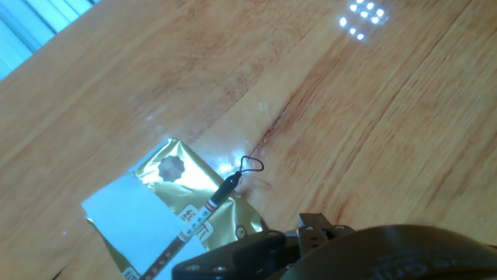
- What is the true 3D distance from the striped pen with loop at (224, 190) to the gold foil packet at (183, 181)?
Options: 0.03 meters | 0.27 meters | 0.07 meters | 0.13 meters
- 0.03 meters
